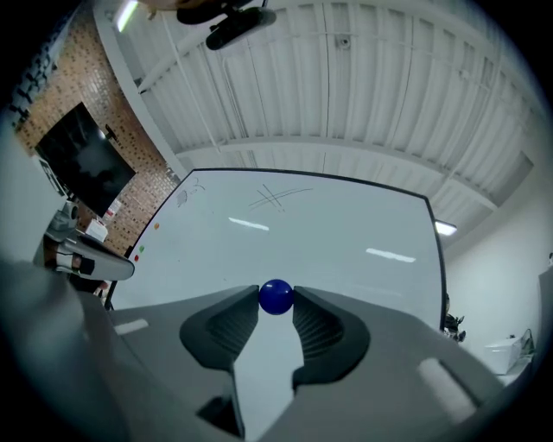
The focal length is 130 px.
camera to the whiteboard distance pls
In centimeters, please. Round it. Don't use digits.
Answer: forty-one centimetres
